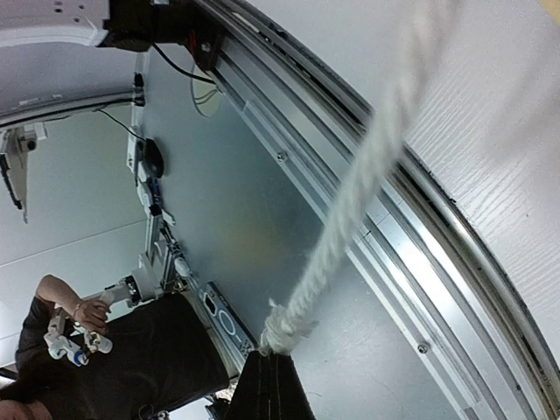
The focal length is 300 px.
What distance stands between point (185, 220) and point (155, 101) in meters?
0.267

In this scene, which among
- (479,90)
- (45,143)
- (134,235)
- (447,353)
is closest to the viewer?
(479,90)

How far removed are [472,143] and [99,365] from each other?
2.958 feet

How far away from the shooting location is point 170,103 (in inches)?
20.80

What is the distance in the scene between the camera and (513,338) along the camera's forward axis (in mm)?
175

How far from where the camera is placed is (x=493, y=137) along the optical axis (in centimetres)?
16.8

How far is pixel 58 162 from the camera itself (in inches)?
47.36

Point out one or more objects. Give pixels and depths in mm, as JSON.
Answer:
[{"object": "person", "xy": [88, 368], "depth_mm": 632}]

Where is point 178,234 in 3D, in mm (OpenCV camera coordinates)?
(-214, 55, 657)

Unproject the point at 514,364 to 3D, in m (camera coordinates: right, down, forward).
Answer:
(0.199, 0.127, 0.170)

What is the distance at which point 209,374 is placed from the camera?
0.755m

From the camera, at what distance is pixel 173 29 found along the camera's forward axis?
35.9 centimetres

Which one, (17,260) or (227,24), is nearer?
(227,24)

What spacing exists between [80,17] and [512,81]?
42.7 centimetres

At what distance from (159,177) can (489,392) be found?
0.672m

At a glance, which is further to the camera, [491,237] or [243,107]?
[243,107]

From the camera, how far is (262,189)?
14.69 inches

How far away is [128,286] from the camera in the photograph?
2.865 ft
